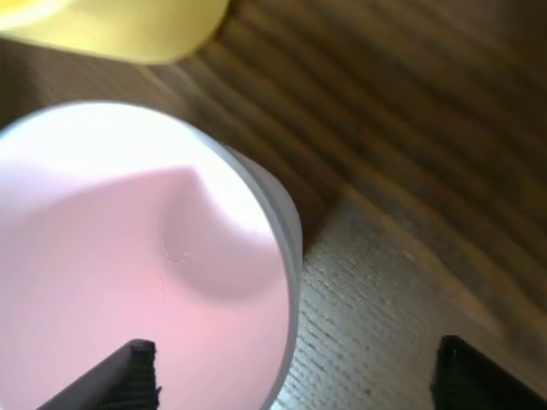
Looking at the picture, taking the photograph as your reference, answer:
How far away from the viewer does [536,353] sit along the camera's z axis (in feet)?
0.52

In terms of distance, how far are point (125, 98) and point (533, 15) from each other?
0.15 m

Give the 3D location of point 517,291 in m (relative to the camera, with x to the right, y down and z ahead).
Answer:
(0.083, 0.029, 0.157)

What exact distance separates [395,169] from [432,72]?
3.5 centimetres

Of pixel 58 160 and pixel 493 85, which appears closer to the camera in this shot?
pixel 58 160

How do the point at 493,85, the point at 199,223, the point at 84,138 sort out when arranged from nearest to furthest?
the point at 84,138, the point at 493,85, the point at 199,223

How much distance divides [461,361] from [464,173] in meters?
0.09

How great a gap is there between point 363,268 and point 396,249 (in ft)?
0.04

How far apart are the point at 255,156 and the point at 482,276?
90 millimetres

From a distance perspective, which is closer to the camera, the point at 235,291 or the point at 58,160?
the point at 58,160

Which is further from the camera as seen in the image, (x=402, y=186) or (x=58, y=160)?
(x=402, y=186)

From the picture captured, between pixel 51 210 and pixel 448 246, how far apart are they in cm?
12.4

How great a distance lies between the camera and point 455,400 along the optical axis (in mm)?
82

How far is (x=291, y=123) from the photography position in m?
0.17

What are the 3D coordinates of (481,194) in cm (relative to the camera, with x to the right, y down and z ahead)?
(7.1, -0.3, 15.7)

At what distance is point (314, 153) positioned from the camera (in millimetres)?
166

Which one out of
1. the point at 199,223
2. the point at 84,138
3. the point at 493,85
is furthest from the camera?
the point at 199,223

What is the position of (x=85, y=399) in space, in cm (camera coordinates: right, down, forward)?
(-2.7, 2.8, 6.9)

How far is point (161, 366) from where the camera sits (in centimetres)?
13.4

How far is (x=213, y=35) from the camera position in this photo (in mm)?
169

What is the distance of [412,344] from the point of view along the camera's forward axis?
16.5cm

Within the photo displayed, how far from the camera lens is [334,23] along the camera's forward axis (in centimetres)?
16.1

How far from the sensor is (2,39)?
18.5 centimetres
